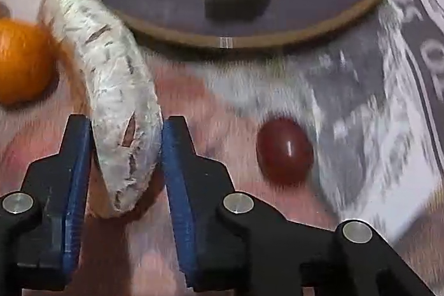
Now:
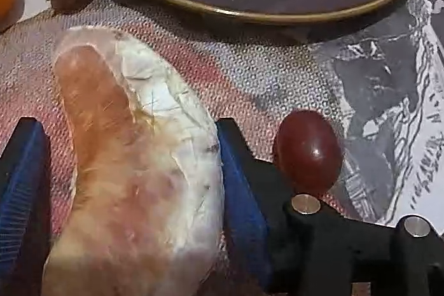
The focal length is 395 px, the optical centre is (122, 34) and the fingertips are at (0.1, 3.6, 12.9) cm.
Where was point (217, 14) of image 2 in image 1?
[202, 42]
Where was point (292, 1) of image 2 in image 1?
[268, 23]
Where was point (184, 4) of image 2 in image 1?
[174, 35]
